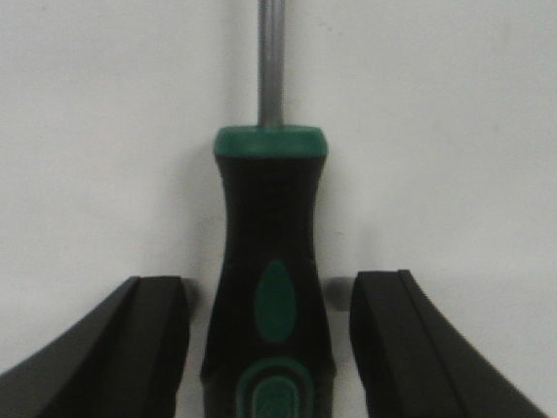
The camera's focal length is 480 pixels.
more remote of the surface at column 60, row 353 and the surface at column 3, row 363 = The surface at column 3, row 363.
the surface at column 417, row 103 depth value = 5.0 inches.
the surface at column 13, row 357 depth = 5.5 inches.
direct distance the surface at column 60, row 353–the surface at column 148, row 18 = 3.2 inches.
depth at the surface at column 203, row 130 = 5.0 inches.
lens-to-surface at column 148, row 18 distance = 4.6 inches.
